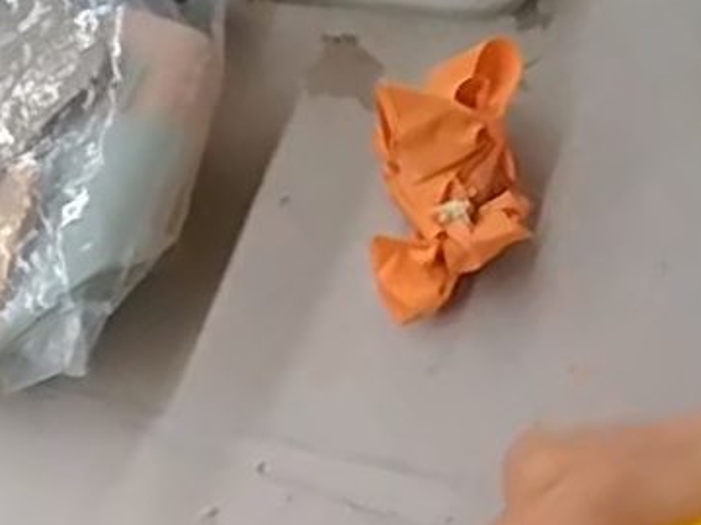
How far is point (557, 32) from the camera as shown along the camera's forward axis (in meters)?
0.53

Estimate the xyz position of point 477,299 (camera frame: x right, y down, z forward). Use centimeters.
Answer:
(5.0, 1.5, 46.7)

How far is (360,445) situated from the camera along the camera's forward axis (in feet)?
1.42

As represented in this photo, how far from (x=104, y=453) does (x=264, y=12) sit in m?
0.22

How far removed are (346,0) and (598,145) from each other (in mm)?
138

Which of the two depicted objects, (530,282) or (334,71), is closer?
(530,282)

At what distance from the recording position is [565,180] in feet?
1.61

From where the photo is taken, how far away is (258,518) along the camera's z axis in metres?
0.42

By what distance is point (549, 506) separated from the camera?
0.745ft

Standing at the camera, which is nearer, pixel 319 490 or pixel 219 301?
pixel 319 490

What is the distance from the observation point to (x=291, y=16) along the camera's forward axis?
553mm

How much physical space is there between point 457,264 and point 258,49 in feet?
0.53

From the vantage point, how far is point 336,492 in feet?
1.39

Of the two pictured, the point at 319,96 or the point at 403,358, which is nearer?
the point at 403,358

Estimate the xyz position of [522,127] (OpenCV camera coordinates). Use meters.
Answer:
(0.074, -0.058, 0.513)

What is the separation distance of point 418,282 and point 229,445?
0.308 ft

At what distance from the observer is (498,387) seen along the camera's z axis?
0.44 m

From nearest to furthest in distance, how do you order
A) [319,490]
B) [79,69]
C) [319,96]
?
[319,490]
[79,69]
[319,96]

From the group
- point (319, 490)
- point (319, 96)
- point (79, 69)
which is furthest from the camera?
point (319, 96)

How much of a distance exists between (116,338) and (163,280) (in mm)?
31

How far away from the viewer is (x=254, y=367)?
18.08 inches

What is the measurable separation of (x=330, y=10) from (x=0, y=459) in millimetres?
248

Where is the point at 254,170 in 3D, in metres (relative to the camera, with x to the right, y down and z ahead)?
(-0.041, -0.039, 0.510)
